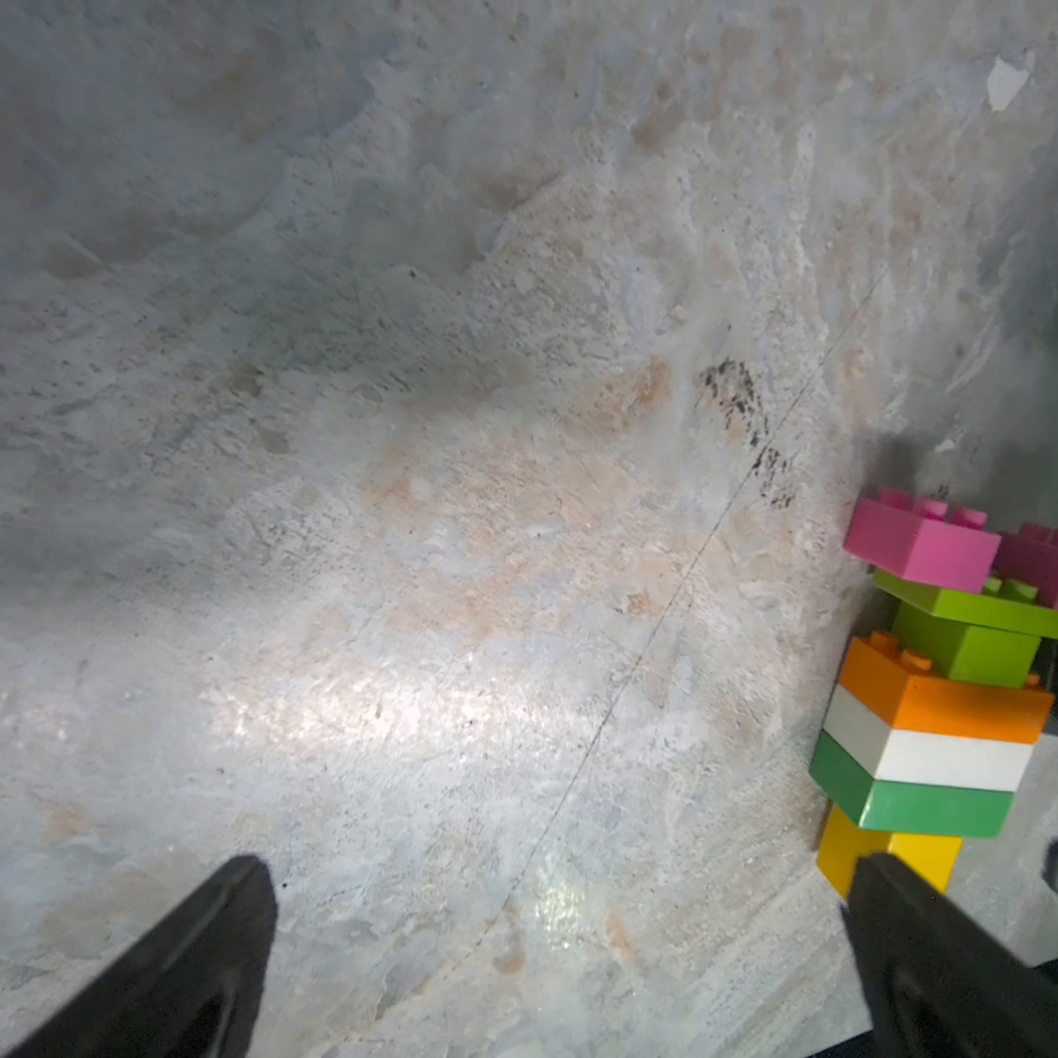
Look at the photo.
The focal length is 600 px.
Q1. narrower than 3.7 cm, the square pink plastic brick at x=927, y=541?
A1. yes

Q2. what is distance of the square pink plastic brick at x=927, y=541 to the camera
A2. around 19.5 cm

